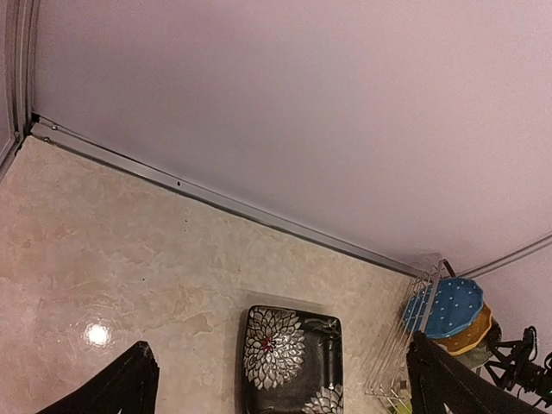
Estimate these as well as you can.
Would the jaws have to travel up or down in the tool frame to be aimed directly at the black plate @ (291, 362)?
down
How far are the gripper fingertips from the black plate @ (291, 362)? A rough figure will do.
around 16 in
